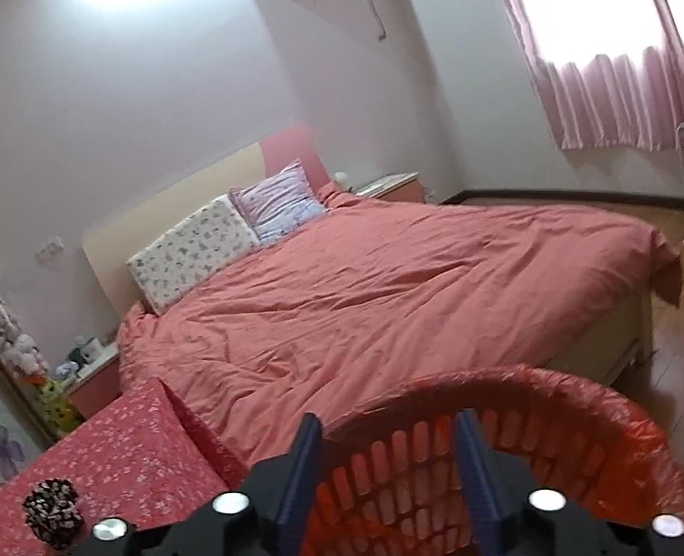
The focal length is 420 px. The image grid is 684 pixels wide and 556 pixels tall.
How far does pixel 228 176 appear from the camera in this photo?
2.217 metres

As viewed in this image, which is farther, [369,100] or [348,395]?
[369,100]

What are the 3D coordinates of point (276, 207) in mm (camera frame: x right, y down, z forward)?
(-354, -381, 2212)

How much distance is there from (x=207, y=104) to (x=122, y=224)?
2.666ft

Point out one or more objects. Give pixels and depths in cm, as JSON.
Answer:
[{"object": "orange basket", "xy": [643, 425], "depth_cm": 17.0}]

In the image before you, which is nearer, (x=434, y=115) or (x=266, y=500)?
(x=266, y=500)

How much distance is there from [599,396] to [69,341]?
246.5cm

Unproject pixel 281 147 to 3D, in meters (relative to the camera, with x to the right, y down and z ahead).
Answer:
(-0.364, -0.761, 2.348)

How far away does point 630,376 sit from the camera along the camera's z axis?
96.4 centimetres

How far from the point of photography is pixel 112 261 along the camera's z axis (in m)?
1.985

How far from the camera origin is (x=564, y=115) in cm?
194.9

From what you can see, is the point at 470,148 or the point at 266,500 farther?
the point at 470,148

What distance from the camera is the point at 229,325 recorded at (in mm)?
1391

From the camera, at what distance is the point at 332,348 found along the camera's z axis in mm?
914

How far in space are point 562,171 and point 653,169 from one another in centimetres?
61.8

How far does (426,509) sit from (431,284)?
72.0 cm

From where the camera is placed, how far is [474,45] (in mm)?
2265

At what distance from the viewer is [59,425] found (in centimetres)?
181.0
